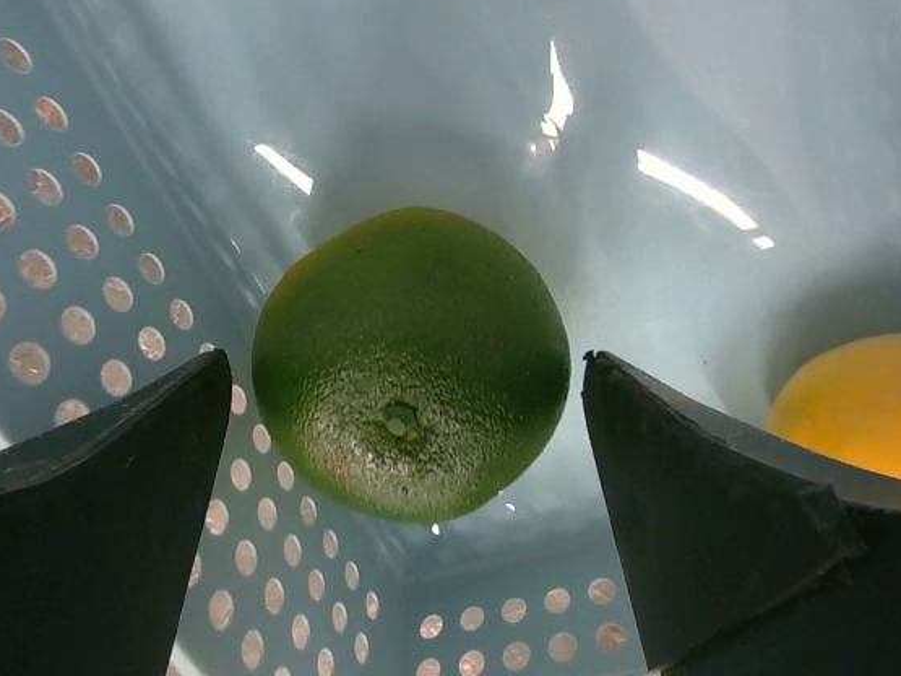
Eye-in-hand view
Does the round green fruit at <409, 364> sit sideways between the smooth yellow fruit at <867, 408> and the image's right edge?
no
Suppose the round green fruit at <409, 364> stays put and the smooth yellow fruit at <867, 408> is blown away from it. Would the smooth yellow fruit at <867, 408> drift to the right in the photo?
yes
